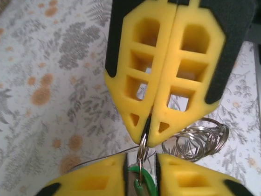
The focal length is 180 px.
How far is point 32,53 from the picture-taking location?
0.471 metres

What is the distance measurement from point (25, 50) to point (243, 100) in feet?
1.714

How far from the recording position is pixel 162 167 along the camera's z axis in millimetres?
74

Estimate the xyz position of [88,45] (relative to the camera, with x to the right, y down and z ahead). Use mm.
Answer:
(-102, -127, 446)

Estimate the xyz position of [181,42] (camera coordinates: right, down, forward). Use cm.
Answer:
(2.0, -2.2, 7.1)

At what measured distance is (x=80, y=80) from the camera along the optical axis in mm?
404

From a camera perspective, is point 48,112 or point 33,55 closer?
point 48,112

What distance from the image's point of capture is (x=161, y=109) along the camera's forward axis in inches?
3.08

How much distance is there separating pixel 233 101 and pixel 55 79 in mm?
375

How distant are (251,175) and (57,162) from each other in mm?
322

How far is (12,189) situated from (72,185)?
13.65 inches

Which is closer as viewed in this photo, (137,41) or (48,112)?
(137,41)

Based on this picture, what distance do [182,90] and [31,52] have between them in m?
0.498

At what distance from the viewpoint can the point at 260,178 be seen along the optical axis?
0.856ft

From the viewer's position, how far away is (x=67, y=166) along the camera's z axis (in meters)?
0.326

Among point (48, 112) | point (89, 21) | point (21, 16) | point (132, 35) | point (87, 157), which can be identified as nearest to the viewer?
point (132, 35)

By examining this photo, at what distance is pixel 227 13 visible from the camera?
0.062 meters

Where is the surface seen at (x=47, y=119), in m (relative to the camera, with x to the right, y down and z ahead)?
(-0.170, 0.043, 0.377)

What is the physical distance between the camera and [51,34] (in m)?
0.491

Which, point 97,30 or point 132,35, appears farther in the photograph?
point 97,30

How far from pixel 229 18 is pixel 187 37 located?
0.016 meters

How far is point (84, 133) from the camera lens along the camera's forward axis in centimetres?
34.8

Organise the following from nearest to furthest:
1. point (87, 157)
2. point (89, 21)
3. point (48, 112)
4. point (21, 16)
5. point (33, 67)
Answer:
point (87, 157), point (48, 112), point (33, 67), point (89, 21), point (21, 16)
